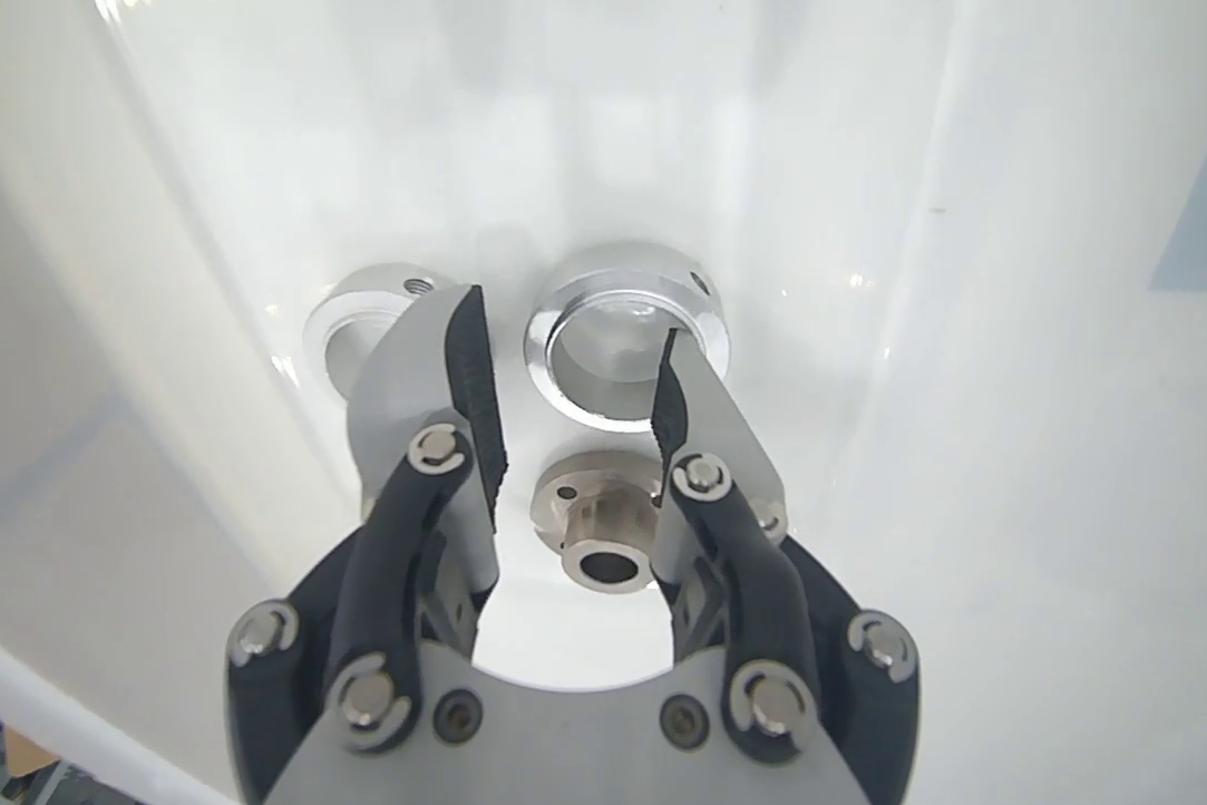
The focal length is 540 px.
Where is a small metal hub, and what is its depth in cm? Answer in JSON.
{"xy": [599, 527], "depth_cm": 16.0}
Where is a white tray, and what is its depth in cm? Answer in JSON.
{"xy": [590, 84], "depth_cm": 10.7}
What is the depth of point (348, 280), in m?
0.138
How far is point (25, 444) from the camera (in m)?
0.147
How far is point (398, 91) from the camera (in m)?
0.113
